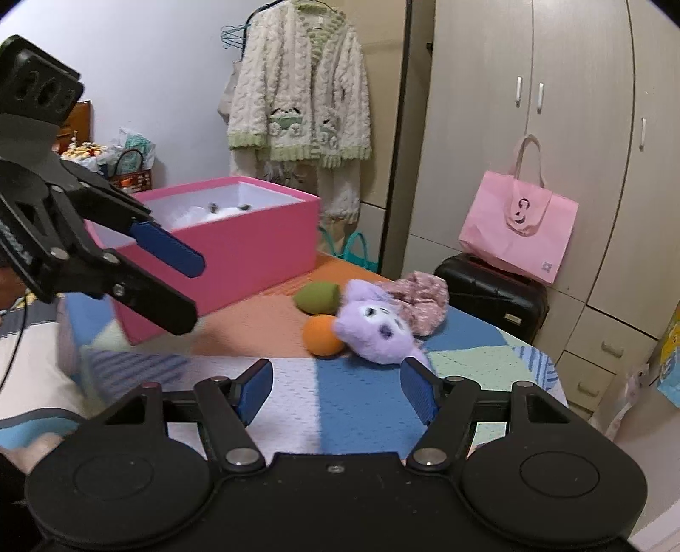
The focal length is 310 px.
I want to know how far the orange ball at (322, 336) is from the camera.
29.3 centimeters
Order the knitted cardigan at (302, 97) and the floral cloth at (420, 297) by distance to the camera: which is closest?
the floral cloth
Which is closer to the camera if you compare the purple plush at (378, 331) and the green soft toy at (318, 297)?
the purple plush
Say which is more distant from the camera: the spot at pixel (369, 207) or the pink box at (237, 251).
the spot at pixel (369, 207)
